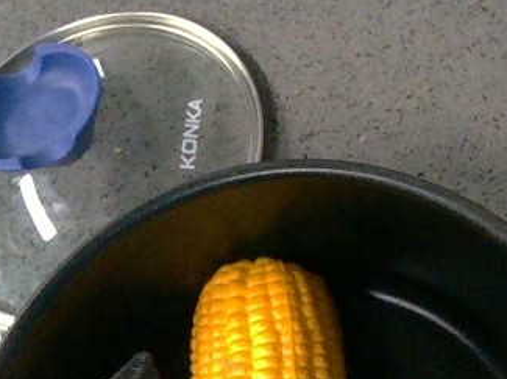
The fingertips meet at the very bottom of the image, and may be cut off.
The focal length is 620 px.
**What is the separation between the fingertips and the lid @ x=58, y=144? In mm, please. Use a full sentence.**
The lid @ x=58, y=144 is located 166 millimeters from the end effector's fingertips.

